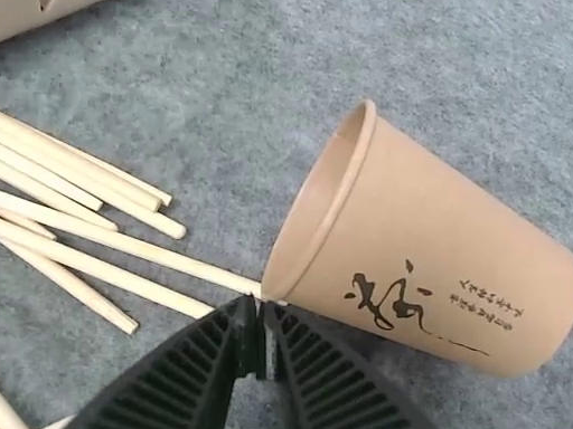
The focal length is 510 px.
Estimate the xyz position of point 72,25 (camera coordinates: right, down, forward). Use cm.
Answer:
(-7.6, -6.8, 17.9)

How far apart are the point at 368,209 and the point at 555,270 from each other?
0.057 meters

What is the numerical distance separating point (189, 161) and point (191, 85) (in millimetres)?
30

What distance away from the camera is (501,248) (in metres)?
0.134

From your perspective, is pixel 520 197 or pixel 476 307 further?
pixel 520 197

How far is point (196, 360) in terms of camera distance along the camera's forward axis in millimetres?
106

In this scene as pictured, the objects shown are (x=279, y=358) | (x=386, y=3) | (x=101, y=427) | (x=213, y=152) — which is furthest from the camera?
(x=386, y=3)

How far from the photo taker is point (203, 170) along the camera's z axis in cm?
17.2

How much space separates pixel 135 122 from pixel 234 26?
0.057 meters

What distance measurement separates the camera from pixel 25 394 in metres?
0.145

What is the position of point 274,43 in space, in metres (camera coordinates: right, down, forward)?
(-0.005, -0.067, 0.196)

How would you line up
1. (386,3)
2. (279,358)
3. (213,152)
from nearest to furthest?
(279,358)
(213,152)
(386,3)

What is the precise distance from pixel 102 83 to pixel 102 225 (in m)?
0.052

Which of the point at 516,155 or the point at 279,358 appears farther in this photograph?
the point at 516,155

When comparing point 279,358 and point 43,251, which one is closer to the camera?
point 279,358

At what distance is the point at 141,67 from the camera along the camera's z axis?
17.9 cm

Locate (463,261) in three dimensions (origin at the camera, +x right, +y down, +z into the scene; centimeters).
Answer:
(4.5, 1.2, 13.0)

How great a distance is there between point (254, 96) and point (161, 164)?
4.4 centimetres

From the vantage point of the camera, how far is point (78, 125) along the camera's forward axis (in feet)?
0.546

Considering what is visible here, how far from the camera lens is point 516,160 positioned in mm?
199

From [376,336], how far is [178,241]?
0.228ft

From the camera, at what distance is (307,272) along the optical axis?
127 mm

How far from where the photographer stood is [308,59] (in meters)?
0.196
